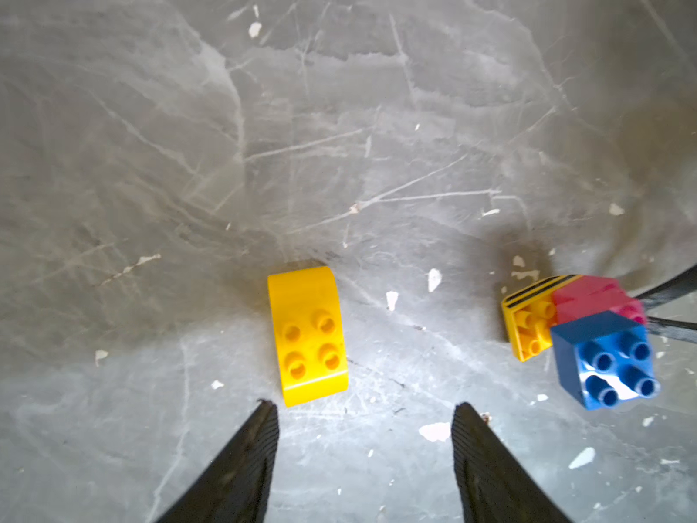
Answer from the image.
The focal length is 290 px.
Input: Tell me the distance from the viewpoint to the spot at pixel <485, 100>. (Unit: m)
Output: It's 0.180m away.
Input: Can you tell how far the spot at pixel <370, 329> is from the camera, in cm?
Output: That's 16.9cm.
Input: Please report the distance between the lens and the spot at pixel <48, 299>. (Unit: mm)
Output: About 129mm.
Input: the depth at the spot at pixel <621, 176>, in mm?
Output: 217mm, roughly.
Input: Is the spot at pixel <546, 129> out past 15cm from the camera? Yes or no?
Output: Yes.
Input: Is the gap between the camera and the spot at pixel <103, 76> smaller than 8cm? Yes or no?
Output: No.
